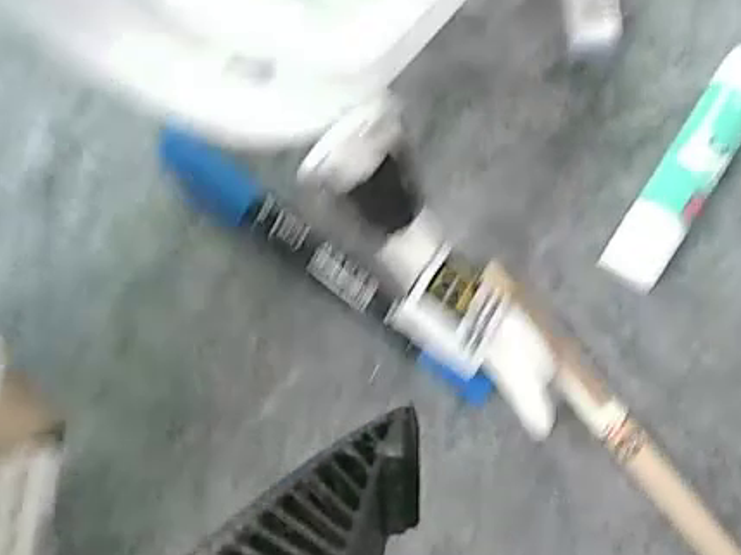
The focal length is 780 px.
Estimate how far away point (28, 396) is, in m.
0.268
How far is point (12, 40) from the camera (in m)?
0.284
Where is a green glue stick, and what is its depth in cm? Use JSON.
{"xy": [636, 256], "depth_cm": 26.3}
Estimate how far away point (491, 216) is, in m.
0.271
